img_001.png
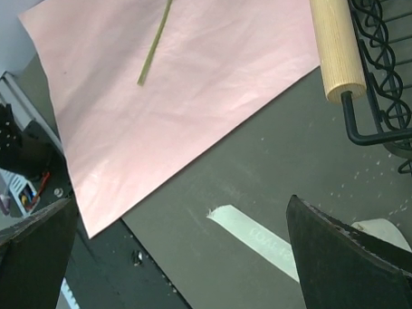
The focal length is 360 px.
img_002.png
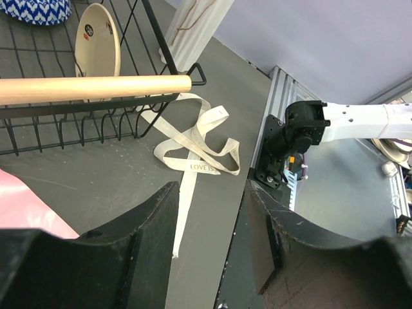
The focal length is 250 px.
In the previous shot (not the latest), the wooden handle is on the right.
